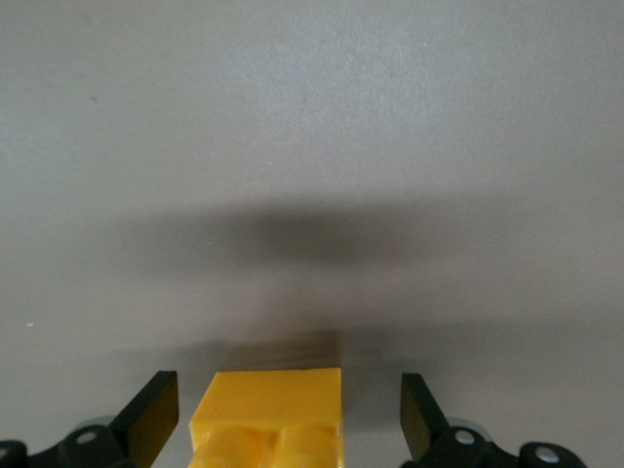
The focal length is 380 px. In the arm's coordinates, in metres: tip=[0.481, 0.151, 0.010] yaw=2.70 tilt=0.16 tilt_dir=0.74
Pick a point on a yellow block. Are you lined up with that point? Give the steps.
Yellow block: pixel (271, 414)
Going straight down, the gripper lands at: (296, 357)
Error right in the image ~ -0.008 m
Error up in the image ~ -0.009 m
Image right, in the arm's axes = (cos(yaw), sin(yaw)) = (cos(2.70), sin(2.70)) = (-0.904, 0.427)
Image up, in the arm's axes = (-sin(yaw), cos(yaw)) = (-0.427, -0.904)
Move = error right * image right + error up * image up = -0.008 * (-0.904, 0.427) + (-0.009) * (-0.427, -0.904) = (0.011, 0.005) m
New position = tip + move = (0.481, 0.151) + (0.011, 0.005) = (0.492, 0.156) m
Length of the move = sqrt(0.011**2 + 0.005**2) = 0.012 m
Lined up (within 0.02 m)? 0.012 < 0.02, so yes
